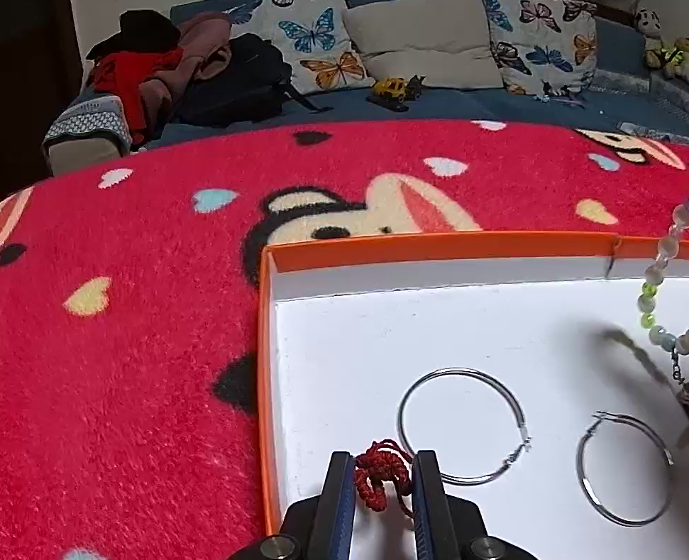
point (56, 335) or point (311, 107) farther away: Point (311, 107).
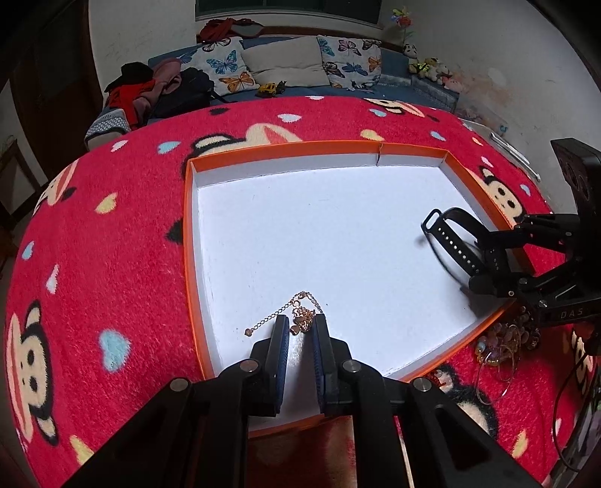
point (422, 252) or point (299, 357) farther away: Point (422, 252).
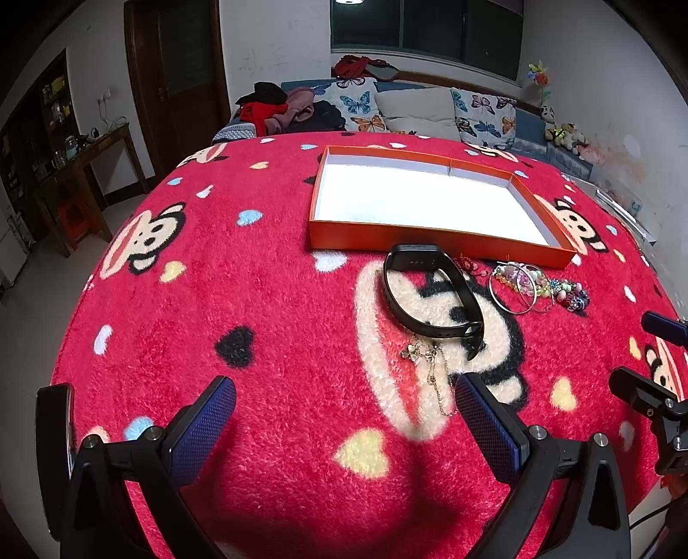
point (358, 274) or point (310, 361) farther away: Point (358, 274).
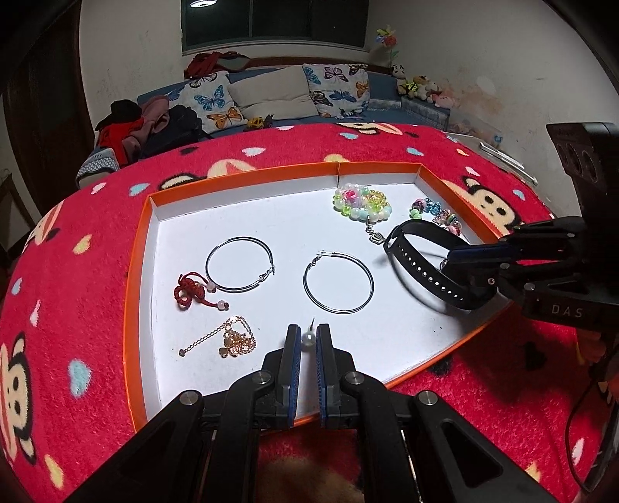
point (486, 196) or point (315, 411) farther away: Point (486, 196).
